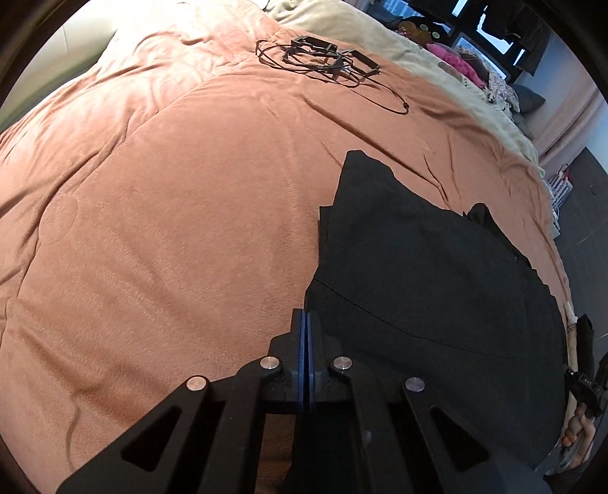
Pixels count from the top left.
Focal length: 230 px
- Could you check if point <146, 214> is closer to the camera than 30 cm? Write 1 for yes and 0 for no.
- 1
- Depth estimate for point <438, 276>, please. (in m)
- 0.163 m or so.
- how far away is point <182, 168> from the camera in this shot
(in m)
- Its depth is about 0.178 m.
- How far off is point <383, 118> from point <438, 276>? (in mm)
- Straight line: 349 mm.
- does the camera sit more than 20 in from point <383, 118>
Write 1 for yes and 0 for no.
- 0
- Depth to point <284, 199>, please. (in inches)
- 7.6 in.
